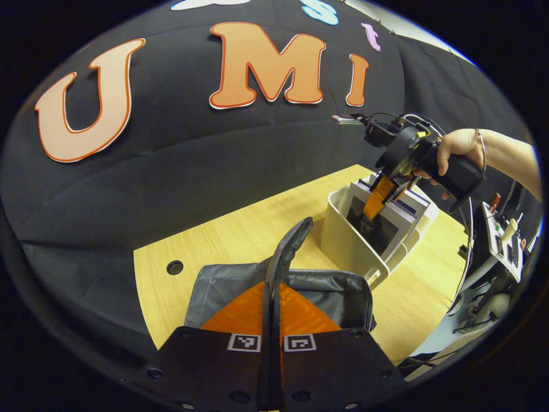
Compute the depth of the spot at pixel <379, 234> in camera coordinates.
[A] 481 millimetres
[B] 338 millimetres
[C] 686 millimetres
[B]
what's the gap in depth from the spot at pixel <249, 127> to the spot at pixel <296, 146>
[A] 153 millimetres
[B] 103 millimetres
[A]
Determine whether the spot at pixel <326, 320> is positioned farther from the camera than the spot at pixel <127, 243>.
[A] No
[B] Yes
[A]
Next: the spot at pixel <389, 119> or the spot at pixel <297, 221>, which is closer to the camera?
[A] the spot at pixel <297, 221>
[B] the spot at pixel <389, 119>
[A]
